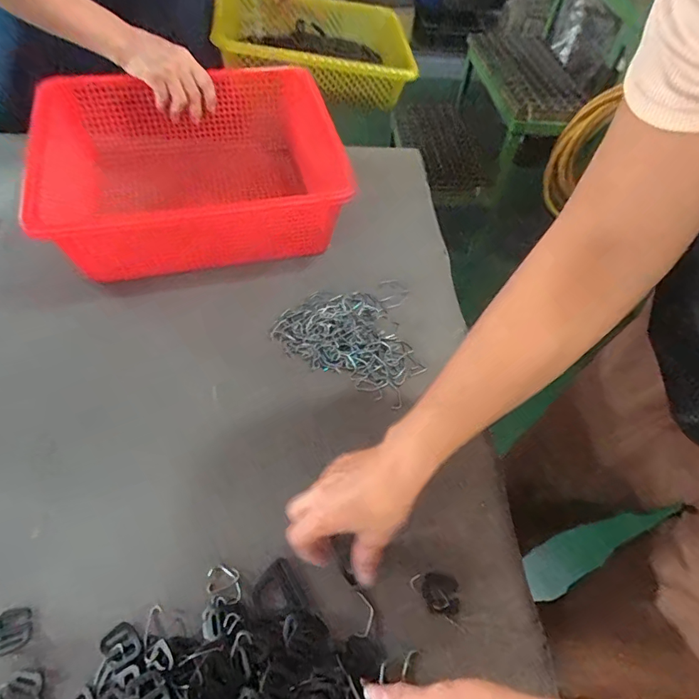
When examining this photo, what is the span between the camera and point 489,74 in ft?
4.364

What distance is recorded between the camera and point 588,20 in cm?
181.2

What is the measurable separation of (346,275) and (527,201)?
878mm

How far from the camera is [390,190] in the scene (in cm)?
86.2

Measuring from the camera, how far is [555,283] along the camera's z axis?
303 millimetres

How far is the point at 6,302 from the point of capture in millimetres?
548

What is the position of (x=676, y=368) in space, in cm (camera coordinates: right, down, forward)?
(23.5, 1.4, 32.6)

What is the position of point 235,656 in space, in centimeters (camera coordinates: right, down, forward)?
(-8.6, 23.1, 33.5)

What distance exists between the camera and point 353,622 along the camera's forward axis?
0.371m

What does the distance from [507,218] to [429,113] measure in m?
0.562

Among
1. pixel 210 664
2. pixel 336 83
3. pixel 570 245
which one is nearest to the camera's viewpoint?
pixel 570 245

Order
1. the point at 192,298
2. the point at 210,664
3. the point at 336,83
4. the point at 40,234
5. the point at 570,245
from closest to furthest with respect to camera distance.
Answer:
the point at 570,245
the point at 210,664
the point at 40,234
the point at 192,298
the point at 336,83

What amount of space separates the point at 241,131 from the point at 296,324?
0.364m

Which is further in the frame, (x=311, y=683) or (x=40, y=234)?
(x=40, y=234)

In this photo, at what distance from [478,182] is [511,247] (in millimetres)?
236

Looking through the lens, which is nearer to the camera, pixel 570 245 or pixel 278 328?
pixel 570 245

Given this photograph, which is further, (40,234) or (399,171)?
(399,171)

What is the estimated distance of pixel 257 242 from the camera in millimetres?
602

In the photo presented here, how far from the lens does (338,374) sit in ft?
1.722

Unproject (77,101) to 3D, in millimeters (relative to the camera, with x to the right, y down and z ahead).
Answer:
(-372, -338, 610)

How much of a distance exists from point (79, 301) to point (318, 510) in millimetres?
421

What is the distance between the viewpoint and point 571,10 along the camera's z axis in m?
1.825

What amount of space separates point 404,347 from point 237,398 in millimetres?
209
